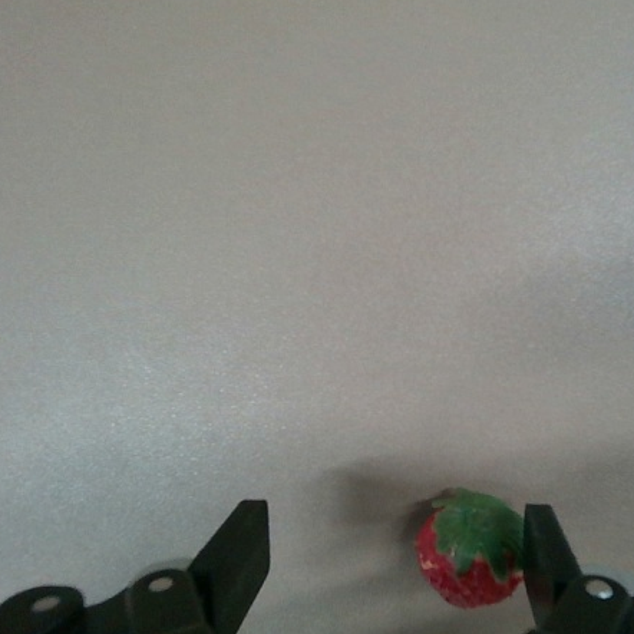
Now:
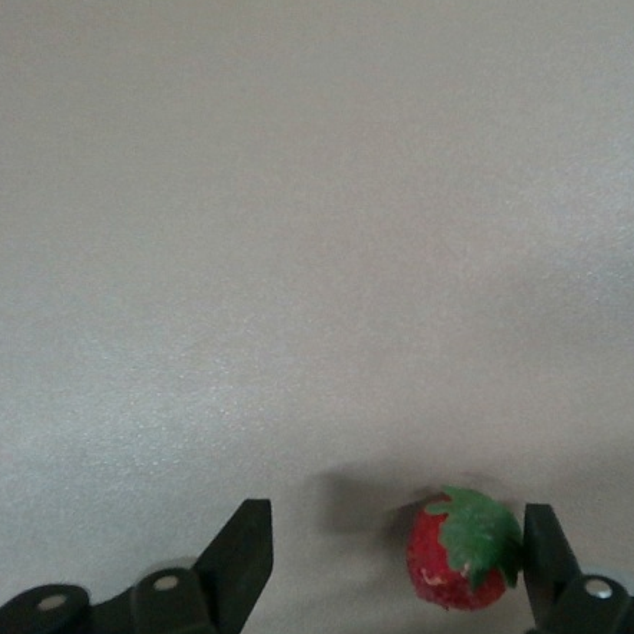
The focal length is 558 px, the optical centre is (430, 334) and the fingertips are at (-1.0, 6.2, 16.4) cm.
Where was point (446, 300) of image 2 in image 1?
[451, 306]
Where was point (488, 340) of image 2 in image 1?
[493, 345]
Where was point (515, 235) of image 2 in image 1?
[519, 242]
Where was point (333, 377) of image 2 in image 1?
[339, 380]
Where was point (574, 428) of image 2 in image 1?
[579, 430]
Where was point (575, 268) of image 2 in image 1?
[577, 275]
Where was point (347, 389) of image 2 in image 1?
[353, 391]
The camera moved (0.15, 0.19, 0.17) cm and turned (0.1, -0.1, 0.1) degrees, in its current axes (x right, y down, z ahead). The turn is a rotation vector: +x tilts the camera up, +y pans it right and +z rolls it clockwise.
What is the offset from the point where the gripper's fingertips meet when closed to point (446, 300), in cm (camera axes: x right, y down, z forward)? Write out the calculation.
Match in image 1: (451, 306)
Lens distortion: small
Without the rotation = (451, 306) rotated by (-0.1, 0.1, -0.1) degrees = (452, 307)
Shift in y = 307 - 300 = 7 px, too small to triangulate
Depth: about 17.2 cm
Right of the camera = (x - centre x) * depth / focal length = (446 - 430) * 17.2 / 558 = 0.5 cm
Down from the camera = (y - centre y) * depth / focal length = (300 - 334) * 17.2 / 558 = -1.0 cm
Offset = (right, down, depth) - fingertips = (0.5, -1.0, 17.2) - (-1.0, 6.2, 16.4) = (1.5, -7.2, 0.8) cm
Is that point where the fingertips would close? no
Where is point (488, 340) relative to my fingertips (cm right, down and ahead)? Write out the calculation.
Match in image 1: (493, 345)
Lens distortion: small
Without the rotation = (493, 345) rotated by (-0.1, 0.1, -0.1) degrees = (494, 346)
Shift in x = 494 - 488 = 6 px, too small to triangulate
Depth: about 17.1 cm
Right of the camera = (x - centre x) * depth / focal length = (488 - 430) * 17.1 / 558 = 1.8 cm
Down from the camera = (y - centre y) * depth / focal length = (340 - 334) * 17.1 / 558 = 0.2 cm
Offset = (right, down, depth) - fingertips = (1.8, 0.2, 17.1) - (-1.0, 6.2, 16.4) = (2.8, -6.0, 0.7) cm
Is that point where the fingertips would close? no
